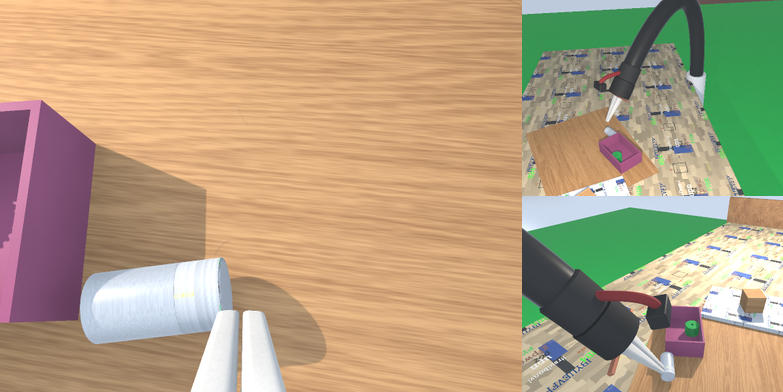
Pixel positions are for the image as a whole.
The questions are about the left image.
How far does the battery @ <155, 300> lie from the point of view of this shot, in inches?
Roughly 5.5 inches.

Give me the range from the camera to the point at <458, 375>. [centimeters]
Looks like 14.7 centimeters.

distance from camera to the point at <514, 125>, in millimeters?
I'd estimate 170 millimeters.

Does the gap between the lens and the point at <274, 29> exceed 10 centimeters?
Yes

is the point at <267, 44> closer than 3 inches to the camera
No

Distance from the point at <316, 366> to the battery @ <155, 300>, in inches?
approx 2.6 inches

